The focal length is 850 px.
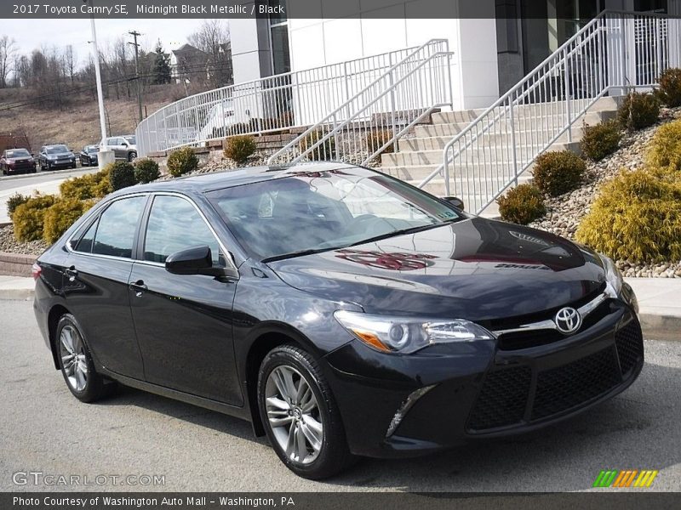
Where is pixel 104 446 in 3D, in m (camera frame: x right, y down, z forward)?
(-1.57, 1.27, 5.67)

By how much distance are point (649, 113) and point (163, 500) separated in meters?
9.99

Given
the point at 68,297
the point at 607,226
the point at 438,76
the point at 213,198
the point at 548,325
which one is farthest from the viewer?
the point at 438,76

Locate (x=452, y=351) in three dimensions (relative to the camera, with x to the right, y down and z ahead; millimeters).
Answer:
(524, 453, 4004)

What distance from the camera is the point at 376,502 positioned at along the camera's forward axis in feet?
13.9

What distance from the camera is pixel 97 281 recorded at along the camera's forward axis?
619 cm

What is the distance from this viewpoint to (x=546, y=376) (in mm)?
4141

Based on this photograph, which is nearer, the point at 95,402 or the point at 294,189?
the point at 294,189

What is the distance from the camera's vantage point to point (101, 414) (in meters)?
6.46

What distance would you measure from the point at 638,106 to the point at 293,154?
6924 mm

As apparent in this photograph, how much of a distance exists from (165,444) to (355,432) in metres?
1.86

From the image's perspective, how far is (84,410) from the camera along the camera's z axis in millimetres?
6645

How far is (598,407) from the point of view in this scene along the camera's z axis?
17.1ft

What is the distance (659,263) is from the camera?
884 cm

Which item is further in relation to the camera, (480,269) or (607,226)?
(607,226)

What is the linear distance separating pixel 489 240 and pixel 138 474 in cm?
251

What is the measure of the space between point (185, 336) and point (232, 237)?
0.67 metres

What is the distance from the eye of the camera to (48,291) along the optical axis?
22.7ft

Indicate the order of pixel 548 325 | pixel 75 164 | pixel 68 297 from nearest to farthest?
pixel 548 325 < pixel 68 297 < pixel 75 164

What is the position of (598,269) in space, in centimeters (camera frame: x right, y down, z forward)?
(145, 8, 480)

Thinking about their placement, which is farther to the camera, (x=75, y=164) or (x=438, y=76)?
(x=75, y=164)

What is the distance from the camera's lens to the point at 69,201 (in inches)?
714

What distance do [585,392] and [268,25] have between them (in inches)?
824
